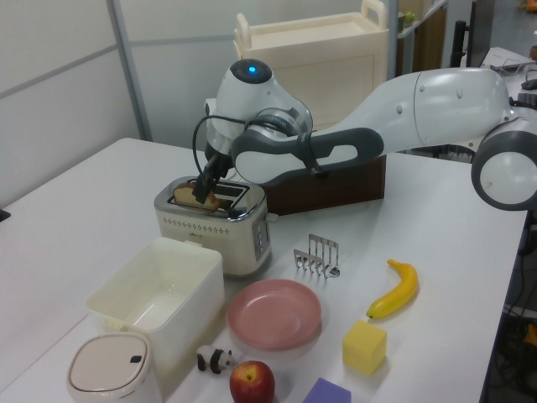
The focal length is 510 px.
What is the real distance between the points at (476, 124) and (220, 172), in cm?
52.4
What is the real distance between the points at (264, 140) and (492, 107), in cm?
33.4
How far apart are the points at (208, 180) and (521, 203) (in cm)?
57.5
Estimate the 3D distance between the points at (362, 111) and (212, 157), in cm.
35.2
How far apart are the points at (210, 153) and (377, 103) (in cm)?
37.6
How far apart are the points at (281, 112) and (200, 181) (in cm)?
24.3
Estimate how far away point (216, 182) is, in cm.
105.3
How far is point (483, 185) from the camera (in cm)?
65.2
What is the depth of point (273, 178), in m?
0.836
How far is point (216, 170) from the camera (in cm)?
102.4
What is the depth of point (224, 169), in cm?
101.8
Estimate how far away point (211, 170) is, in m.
1.030
